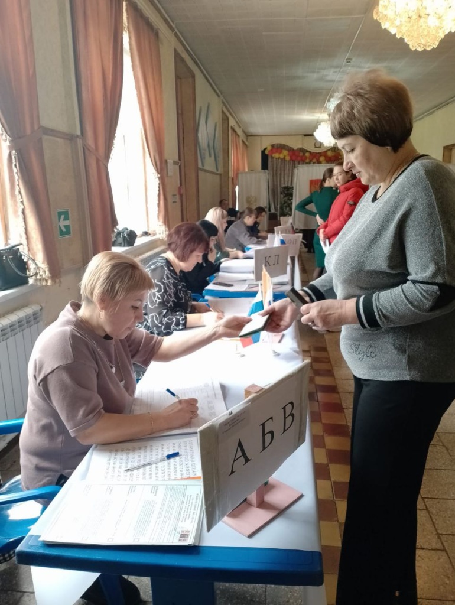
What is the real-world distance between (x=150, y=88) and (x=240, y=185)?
7.53 meters

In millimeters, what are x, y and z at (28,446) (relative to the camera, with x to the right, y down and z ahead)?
(-560, 407, 1266)

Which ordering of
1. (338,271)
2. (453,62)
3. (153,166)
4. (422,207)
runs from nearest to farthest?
1. (422,207)
2. (338,271)
3. (153,166)
4. (453,62)

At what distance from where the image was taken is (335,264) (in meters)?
1.18

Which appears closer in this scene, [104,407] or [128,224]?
[104,407]

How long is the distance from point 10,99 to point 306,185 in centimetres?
864

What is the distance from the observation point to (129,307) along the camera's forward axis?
1.31 meters

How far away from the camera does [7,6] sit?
2139mm

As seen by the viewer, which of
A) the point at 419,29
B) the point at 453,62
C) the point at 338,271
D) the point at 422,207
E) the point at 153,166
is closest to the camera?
the point at 422,207

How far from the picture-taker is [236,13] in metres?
4.65

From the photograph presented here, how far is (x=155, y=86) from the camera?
4.54m

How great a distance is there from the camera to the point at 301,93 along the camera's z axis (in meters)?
8.93

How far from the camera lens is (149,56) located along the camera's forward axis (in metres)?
4.37

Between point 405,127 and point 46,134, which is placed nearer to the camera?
point 405,127

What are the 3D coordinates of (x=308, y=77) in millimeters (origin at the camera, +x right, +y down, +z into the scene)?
(1353, -3782, 7539)

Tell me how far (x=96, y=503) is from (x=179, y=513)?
17 centimetres

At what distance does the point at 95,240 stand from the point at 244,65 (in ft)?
16.2

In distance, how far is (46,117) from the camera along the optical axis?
2643mm

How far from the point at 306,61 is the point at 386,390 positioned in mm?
6711

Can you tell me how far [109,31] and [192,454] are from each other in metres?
3.37

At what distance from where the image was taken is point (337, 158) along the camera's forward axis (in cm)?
1520

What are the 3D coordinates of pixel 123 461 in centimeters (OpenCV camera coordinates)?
(-25, 38, 106)

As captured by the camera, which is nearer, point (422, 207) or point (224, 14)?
point (422, 207)
